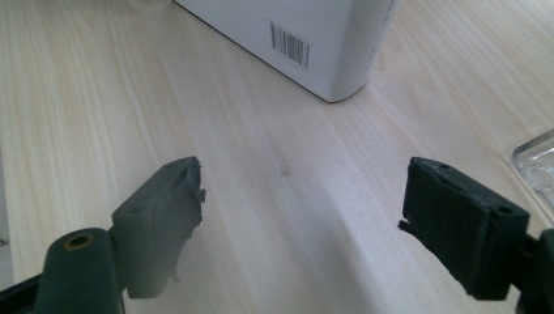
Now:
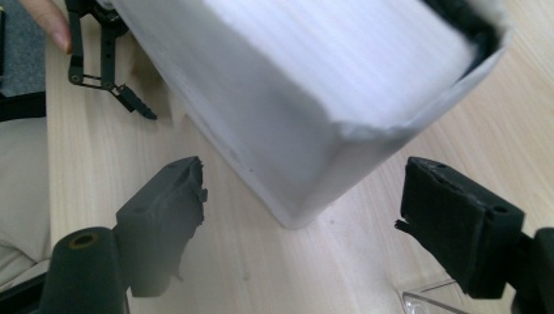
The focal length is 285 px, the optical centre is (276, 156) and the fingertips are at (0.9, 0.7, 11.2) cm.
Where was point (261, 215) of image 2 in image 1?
[290, 92]
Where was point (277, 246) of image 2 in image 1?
[321, 127]
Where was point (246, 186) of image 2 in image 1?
[263, 64]
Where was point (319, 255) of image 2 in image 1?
[380, 129]
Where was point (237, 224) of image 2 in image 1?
[259, 109]
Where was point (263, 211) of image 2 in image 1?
[291, 87]
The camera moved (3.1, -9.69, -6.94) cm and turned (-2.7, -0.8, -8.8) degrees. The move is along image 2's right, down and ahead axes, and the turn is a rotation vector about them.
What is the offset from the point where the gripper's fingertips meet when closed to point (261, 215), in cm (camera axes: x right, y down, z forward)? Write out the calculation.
Match in image 1: (290, 92)
Lens distortion: small
Corrected for the turn = (290, 92) rotated by (2.7, 0.8, 8.8) degrees = (305, 81)
Parallax in y = 81 - 215 = -134 px
Pixels from centre = 81 - 156 = -75 px
Depth = (focal length · move down - pixels from centre · move ahead) / parallax = (285 · (-9.69) - (-75) · (-6.94)) / (-134) = (-2761.65 - 520.5) / (-134) = -3282.15 / (-134) = 24.5 cm
Right of the camera = (x - centre x) · depth / focal length = (261 - 276) · 24.5 / 285 = -1.3 cm
Down from the camera = (y - centre y) · depth / focal length = (215 - 156) · 24.5 / 285 = 5.1 cm
Offset = (right, down, depth) - fingertips = (-1.3, 5.1, 24.5) - (0.9, 0.7, 11.2) = (-2.2, 4.4, 13.3) cm
Would the fingertips close on that exact spot? no
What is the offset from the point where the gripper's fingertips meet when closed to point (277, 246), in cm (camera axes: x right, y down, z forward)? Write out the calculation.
Match in image 1: (321, 127)
Lens distortion: small
Corrected for the turn = (321, 127) rotated by (2.7, 0.8, 8.8) degrees = (330, 121)
Parallax in y = 121 - 246 = -125 px
Pixels from centre = 121 - 156 = -35 px
Depth = (focal length · move down - pixels from centre · move ahead) / parallax = (285 · (-9.69) - (-35) · (-6.94)) / (-125) = (-2761.65 - 242.9) / (-125) = -3004.55 / (-125) = 24.0 cm
Right of the camera = (x - centre x) · depth / focal length = (277 - 276) · 24.0 / 285 = 0.1 cm
Down from the camera = (y - centre y) · depth / focal length = (246 - 156) · 24.0 / 285 = 7.6 cm
Offset = (right, down, depth) - fingertips = (0.1, 7.6, 24.0) - (0.9, 0.7, 11.2) = (-0.8, 6.9, 12.8) cm
Would the fingertips close on that exact spot? no
